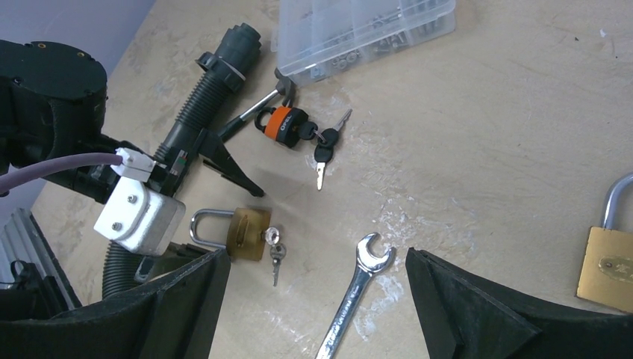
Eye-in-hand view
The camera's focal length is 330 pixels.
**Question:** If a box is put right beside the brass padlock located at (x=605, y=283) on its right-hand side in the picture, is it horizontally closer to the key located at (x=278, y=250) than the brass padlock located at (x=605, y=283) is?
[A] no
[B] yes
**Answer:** A

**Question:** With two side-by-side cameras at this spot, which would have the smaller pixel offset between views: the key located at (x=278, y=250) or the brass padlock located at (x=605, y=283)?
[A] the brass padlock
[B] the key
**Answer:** B

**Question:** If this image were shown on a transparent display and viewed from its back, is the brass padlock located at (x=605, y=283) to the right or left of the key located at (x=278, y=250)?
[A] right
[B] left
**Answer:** B

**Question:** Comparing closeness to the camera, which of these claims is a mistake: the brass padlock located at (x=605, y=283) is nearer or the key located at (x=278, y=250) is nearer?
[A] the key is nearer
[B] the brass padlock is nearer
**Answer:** A

